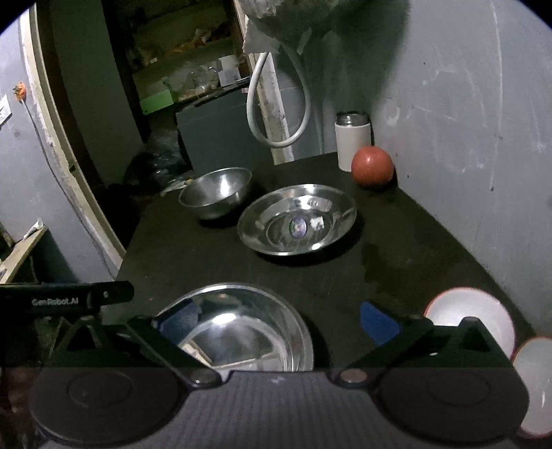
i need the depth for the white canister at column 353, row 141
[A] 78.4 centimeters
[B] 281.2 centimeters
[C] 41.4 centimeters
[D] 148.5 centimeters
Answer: C
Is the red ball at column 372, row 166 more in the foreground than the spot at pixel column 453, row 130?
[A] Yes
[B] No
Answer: B
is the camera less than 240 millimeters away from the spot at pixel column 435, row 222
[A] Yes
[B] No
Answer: B
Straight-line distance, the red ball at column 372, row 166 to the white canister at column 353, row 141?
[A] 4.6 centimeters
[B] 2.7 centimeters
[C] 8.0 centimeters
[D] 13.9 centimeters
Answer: C
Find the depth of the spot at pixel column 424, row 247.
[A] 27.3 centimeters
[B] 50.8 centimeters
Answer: A
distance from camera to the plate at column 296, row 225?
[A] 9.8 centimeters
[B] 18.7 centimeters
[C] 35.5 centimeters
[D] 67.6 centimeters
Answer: C
